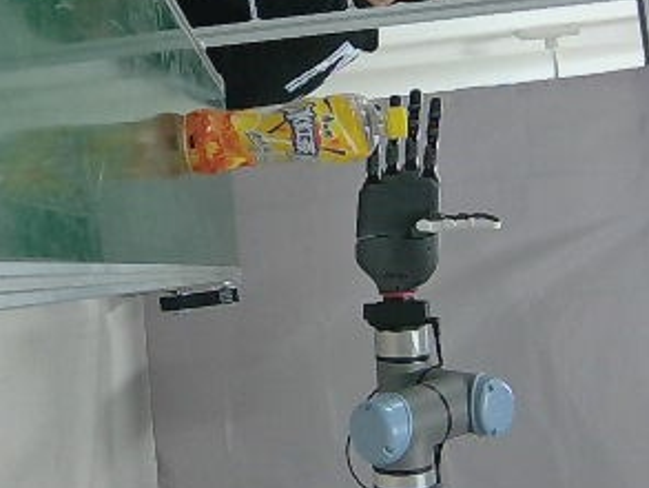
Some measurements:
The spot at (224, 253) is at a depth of 1.30 meters.
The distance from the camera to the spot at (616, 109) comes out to 1.73 meters.
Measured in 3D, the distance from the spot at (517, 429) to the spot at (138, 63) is 1.13 meters.
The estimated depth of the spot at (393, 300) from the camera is 1.38 meters.
